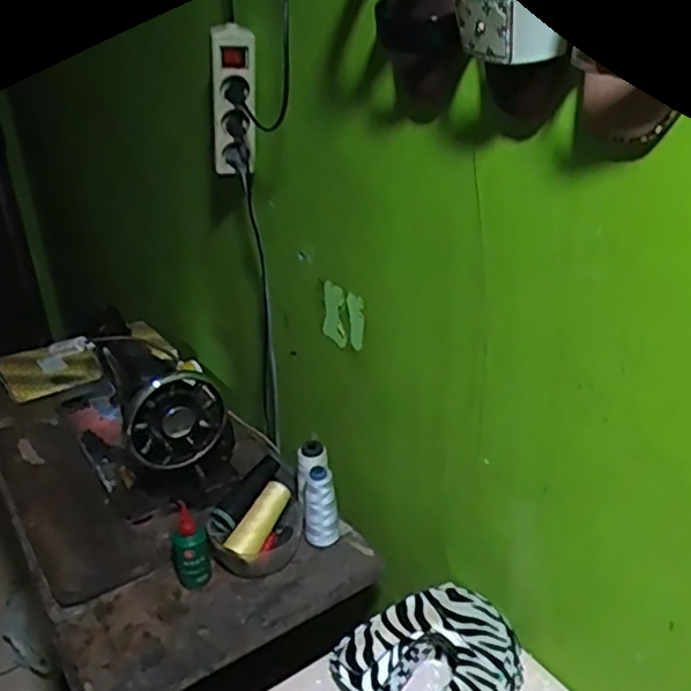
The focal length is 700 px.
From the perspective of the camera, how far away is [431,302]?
771mm

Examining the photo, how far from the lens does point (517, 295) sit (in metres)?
0.646

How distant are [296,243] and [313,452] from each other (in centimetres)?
30.0

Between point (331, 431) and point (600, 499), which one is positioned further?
point (331, 431)

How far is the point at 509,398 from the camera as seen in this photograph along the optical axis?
70.5cm

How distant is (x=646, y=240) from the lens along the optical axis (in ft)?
1.695

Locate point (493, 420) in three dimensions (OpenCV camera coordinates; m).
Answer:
(0.156, 0.078, 0.737)

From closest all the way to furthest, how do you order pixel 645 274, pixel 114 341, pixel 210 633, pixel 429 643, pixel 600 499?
pixel 645 274 → pixel 600 499 → pixel 429 643 → pixel 210 633 → pixel 114 341

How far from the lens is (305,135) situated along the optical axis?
0.926 m

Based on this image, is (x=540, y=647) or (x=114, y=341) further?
(x=114, y=341)

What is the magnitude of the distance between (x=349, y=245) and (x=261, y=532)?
396mm

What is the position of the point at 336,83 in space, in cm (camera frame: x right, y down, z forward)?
(-1.0, -30.6, 81.7)

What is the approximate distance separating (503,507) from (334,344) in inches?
13.96

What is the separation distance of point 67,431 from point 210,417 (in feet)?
1.290

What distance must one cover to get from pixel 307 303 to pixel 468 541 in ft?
1.331

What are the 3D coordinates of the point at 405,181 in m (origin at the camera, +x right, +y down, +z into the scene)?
(0.065, -0.179, 0.765)

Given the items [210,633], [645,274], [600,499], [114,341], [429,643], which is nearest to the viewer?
[645,274]

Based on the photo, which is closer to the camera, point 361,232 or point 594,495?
point 594,495

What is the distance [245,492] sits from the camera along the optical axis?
0.959 meters

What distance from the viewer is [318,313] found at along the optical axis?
1022mm

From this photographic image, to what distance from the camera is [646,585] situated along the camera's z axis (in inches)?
24.30

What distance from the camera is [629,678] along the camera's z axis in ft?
2.186

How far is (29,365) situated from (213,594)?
32.64 inches
